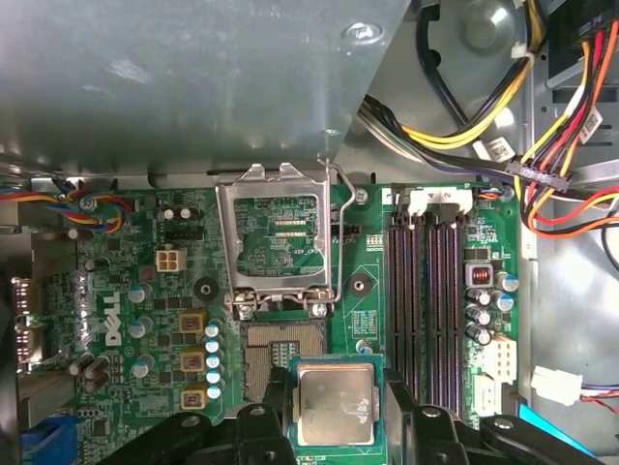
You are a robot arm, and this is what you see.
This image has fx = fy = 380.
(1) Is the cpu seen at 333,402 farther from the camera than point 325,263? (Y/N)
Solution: N
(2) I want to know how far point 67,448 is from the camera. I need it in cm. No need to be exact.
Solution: 18 cm
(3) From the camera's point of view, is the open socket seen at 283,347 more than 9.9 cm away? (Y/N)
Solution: Y
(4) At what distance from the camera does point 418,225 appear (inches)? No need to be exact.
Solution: 7 in
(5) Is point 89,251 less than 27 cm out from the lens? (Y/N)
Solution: Y
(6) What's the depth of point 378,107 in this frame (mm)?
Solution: 167 mm
